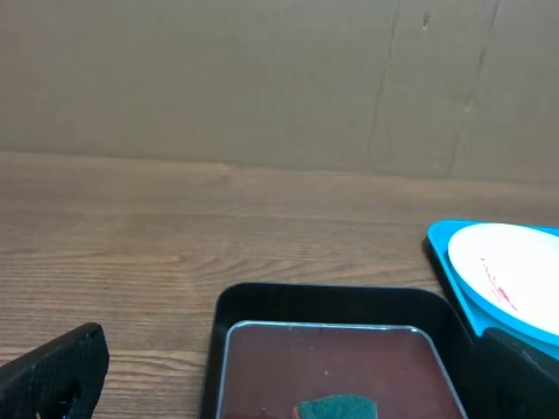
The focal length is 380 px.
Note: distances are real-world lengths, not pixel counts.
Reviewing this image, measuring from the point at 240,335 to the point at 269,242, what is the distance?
0.475ft

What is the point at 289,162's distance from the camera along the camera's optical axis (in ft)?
2.055

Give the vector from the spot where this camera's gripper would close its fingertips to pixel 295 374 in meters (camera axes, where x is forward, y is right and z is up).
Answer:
(0.184, 0.009, -0.088)

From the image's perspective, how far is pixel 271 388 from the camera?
0.268 m

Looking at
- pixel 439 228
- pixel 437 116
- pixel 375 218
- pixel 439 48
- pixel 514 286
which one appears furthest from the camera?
pixel 437 116

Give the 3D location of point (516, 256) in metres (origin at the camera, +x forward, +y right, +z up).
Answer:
(0.426, 0.274, -0.055)

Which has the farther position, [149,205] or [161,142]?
[161,142]

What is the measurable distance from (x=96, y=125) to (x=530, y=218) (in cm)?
66.9

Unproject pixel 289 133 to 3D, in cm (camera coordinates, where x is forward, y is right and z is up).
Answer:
(60.4, 1.6, 12.1)

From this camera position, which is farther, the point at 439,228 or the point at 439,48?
the point at 439,48

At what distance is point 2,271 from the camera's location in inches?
14.15

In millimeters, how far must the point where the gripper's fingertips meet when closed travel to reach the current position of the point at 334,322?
240

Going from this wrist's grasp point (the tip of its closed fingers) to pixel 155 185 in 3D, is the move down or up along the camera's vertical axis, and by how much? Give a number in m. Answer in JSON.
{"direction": "up", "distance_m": 0.067}

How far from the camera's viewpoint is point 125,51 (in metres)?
0.548

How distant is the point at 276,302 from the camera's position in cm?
31.1

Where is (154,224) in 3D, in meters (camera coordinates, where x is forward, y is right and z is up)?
(0.450, -0.147, -0.017)

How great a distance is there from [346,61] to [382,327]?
0.396 m

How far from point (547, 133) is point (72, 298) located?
70.8cm

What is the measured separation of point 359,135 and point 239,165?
0.200 meters

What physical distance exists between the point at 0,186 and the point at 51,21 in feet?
0.780

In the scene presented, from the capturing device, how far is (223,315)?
30.0 centimetres

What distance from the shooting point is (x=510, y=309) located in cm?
35.1

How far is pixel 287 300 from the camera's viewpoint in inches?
12.24

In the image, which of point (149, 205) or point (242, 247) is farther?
point (149, 205)

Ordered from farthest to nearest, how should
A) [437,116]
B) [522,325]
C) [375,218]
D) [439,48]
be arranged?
[437,116] → [439,48] → [375,218] → [522,325]

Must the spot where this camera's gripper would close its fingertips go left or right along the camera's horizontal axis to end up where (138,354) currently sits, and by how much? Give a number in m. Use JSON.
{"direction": "left", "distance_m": 0.110}

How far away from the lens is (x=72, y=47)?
0.545 metres
